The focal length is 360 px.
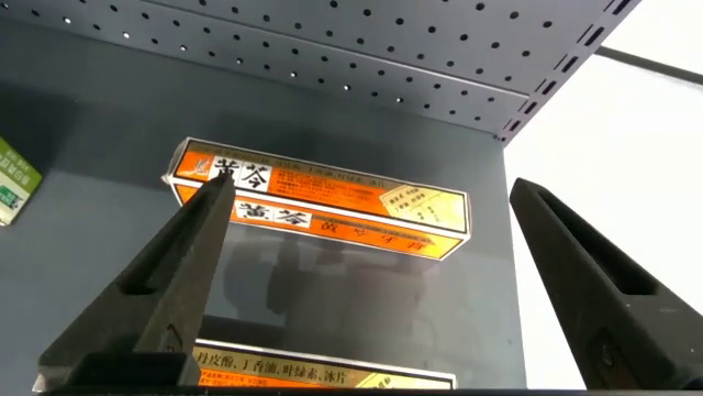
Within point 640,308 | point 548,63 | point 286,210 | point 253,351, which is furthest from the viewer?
point 548,63

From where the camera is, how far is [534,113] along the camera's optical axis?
326mm

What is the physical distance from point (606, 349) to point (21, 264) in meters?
0.304

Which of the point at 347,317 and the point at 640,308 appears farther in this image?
the point at 347,317

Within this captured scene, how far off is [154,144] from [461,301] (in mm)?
263

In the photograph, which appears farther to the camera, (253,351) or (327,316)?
(327,316)

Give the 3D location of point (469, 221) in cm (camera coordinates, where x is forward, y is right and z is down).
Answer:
(24.1, 8.1, 1.6)

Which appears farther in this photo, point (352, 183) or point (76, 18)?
point (76, 18)

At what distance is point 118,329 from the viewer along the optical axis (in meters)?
0.066

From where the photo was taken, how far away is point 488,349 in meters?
0.255

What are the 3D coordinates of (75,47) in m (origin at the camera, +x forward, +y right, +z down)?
(0.304, -0.233, -0.128)

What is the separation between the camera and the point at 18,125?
266mm

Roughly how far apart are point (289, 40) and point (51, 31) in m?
0.209

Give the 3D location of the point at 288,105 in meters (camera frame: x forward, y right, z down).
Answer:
(0.318, -0.054, -0.082)

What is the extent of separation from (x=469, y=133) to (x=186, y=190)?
0.257 m

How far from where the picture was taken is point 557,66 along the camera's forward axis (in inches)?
11.18

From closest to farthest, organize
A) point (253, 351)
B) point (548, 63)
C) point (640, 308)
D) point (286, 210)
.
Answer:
point (640, 308) → point (253, 351) → point (286, 210) → point (548, 63)

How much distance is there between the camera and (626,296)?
75 millimetres

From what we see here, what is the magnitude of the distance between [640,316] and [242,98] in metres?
0.306

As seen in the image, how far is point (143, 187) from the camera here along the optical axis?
26.0 centimetres

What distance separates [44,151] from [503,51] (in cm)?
35.3

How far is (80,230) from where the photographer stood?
9.45 inches

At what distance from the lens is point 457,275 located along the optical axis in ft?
0.898
